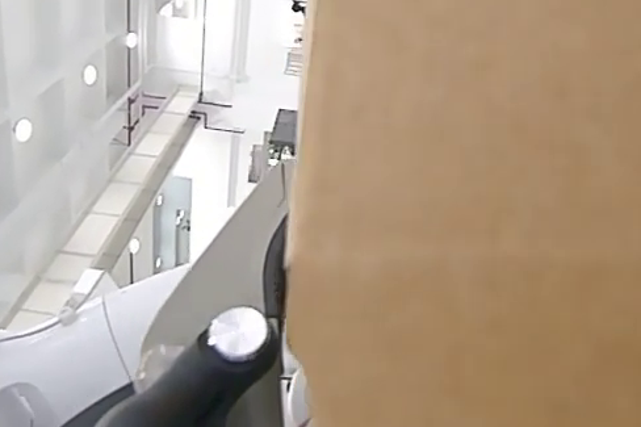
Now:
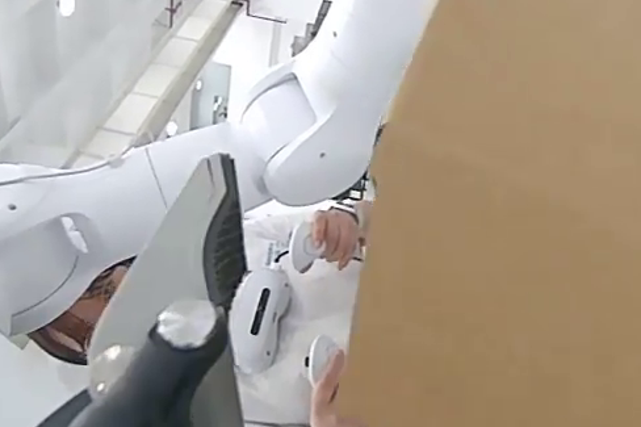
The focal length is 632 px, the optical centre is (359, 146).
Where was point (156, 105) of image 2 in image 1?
[118, 224]
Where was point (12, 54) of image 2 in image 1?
out of view
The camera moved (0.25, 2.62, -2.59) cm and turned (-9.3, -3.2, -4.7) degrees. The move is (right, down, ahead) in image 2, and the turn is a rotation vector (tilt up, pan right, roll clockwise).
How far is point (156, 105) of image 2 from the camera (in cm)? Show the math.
Match in image 1: (118, 224)
Lens distortion: small
With the camera's turn undone = (118, 224) rotated by (9.3, 3.2, 4.7) degrees = (157, 103)
Shift in y = 103 - 105 = -2 px, too small to triangulate
Depth ≈ 604.9 cm
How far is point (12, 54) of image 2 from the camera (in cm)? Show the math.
Match in image 1: out of view, so can't triangulate
Depth ≈ 484.6 cm
